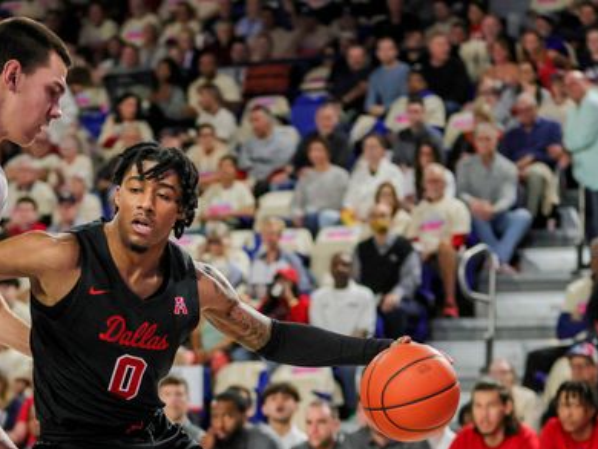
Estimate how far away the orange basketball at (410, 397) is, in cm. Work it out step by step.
Endpoints: (359, 392), (461, 393)
Actual span ≈ 29.4 cm
Span in the image = sqrt((461 - 359)^2 + (393 - 392)^2) = 102 px
Focal length ≈ 1670 px
Distance = focal length * actual span / span in the image = 1670 * 29.4 / 102 = 481.4 cm
